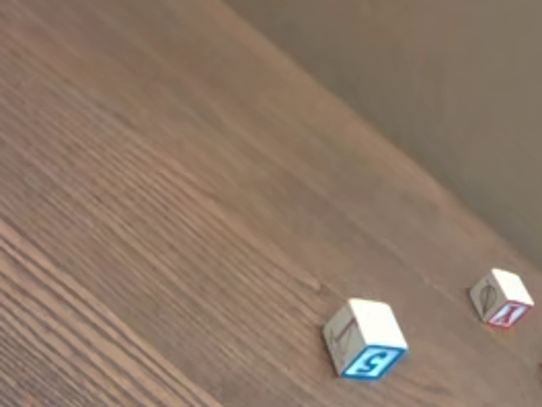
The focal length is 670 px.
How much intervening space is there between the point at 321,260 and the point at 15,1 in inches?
10.10

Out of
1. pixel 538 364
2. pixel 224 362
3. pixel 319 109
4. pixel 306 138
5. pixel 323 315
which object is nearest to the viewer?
pixel 224 362

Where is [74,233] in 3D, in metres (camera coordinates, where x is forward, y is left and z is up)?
(0.343, 0.089, -0.014)

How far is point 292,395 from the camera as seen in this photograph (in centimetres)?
33.0

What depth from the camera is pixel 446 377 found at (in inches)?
15.80

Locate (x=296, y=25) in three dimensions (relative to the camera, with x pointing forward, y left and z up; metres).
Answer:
(0.671, -0.028, 0.175)

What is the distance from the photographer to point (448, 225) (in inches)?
22.10

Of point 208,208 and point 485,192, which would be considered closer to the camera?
point 208,208

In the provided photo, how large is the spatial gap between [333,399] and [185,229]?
0.123 metres

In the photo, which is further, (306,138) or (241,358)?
(306,138)

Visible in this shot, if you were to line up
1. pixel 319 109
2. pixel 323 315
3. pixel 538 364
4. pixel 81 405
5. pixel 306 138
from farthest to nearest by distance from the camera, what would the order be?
pixel 319 109, pixel 306 138, pixel 538 364, pixel 323 315, pixel 81 405

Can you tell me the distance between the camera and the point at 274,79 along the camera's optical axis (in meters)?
0.594

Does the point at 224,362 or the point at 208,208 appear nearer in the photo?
the point at 224,362

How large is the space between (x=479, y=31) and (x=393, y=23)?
8.3 cm

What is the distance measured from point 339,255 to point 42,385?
0.705ft

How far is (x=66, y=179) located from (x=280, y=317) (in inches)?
5.08

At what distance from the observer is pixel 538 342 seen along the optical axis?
489 millimetres

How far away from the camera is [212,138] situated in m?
0.469

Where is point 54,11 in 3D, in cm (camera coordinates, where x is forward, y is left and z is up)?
(48.8, 13.9, 12.8)

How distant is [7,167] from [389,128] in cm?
38.7

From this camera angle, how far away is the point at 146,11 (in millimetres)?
562

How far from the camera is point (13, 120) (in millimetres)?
382

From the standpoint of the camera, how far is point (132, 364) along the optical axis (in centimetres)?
30.1
